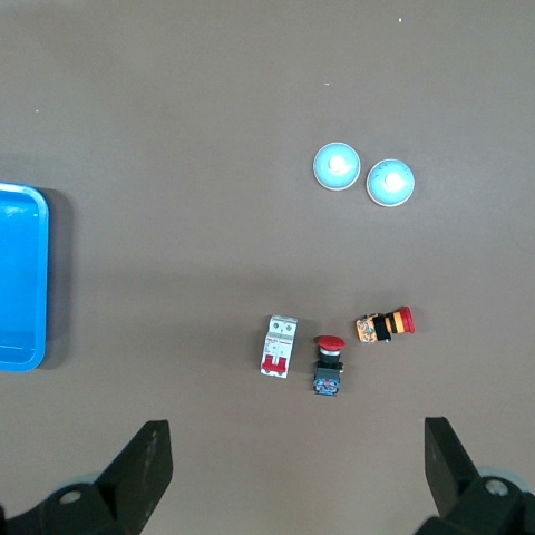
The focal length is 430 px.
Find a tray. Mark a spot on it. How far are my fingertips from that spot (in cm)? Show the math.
Where the fingertips would meet: at (297, 426), depth ~ 16.4 cm
Tray: at (7, 214), depth ~ 60.8 cm
Ahead = object depth - fingertip depth = 60.8 - 16.4 = 44.4 cm
Right of the fingertips ~ -44.3 cm
Down from the fingertips ~ -13.8 cm
Straight-line distance = sqrt(ahead**2 + right**2 + down**2) = sqrt(44.4**2 + (-44.3)**2 + (-13.8)**2) = 64.2 cm
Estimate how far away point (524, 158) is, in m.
0.588
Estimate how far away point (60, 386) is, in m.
0.638
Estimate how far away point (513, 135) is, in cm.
58.4
